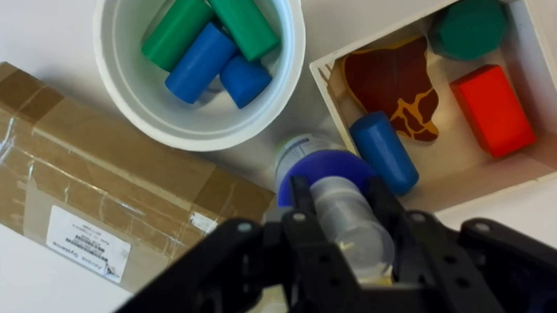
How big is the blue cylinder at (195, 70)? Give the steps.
Physical size ≈ 6.1 cm
Endpoints: (176, 96), (224, 34)
Apparent size = √((224 - 176)² + (96 - 34)²) = 78 px
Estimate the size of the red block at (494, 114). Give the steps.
Physical size ≈ 6.7 cm
Endpoints: (473, 71), (513, 151)
Apparent size = √((513 - 473)² + (151 - 71)²) = 89 px
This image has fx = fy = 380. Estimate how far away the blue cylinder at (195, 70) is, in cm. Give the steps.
Depth = focal length · physical size / apparent size = 380 · 6.1 / 78 = 29.7 cm
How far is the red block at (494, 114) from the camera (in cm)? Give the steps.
Depth = focal length · physical size / apparent size = 380 · 6.7 / 89 = 28.6 cm
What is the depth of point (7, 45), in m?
0.358
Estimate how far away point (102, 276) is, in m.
0.335
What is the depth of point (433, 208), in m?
0.270
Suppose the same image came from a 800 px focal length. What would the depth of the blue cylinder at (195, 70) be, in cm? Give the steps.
Depth = focal length · physical size / apparent size = 800 · 6.1 / 78 = 62.6 cm
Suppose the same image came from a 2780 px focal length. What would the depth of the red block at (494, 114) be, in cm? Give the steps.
Depth = focal length · physical size / apparent size = 2780 · 6.7 / 89 = 209.3 cm
